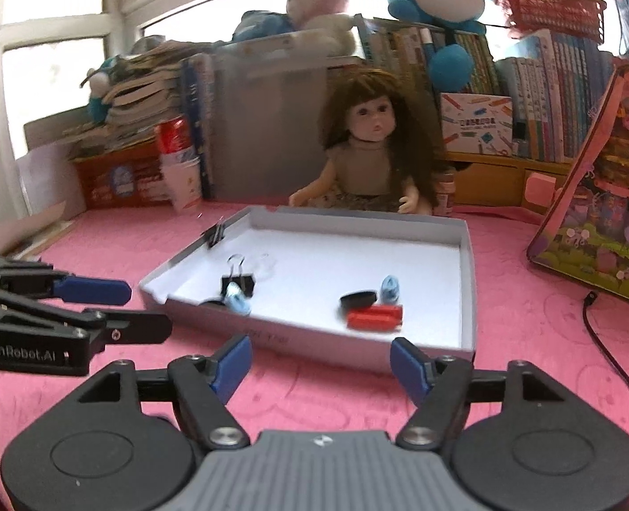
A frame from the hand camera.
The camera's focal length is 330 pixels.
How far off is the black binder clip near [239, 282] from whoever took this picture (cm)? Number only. 32.3
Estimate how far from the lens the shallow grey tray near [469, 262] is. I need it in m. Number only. 0.293
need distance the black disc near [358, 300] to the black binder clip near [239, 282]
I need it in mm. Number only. 119
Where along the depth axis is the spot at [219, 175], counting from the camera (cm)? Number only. 60.9
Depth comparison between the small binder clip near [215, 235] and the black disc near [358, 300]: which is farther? small binder clip
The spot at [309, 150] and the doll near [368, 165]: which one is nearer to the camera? doll near [368, 165]
